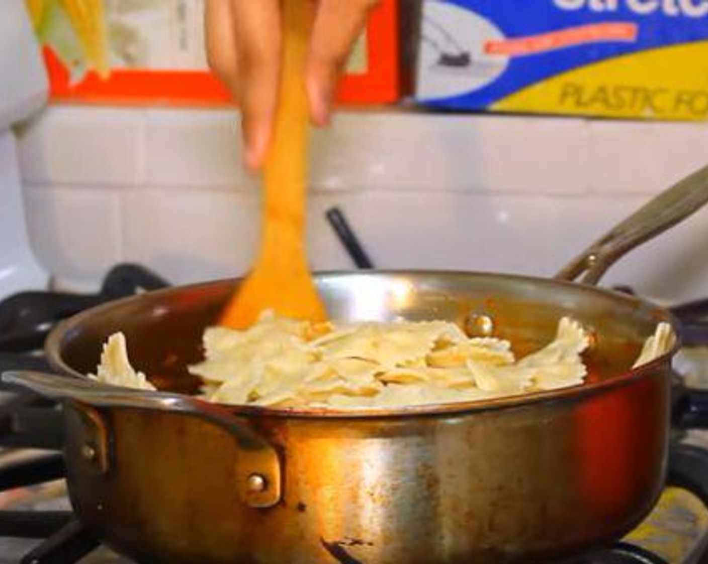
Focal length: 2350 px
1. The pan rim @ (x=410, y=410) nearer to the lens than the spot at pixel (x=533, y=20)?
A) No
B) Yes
B
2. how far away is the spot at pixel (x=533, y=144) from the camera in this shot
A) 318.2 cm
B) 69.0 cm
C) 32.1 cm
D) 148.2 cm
D
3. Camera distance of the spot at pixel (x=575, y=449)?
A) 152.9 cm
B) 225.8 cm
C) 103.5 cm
C
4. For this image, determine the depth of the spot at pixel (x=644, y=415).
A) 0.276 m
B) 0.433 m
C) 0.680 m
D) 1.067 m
D
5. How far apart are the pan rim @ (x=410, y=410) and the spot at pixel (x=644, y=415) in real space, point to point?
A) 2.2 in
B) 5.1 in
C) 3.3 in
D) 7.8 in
B
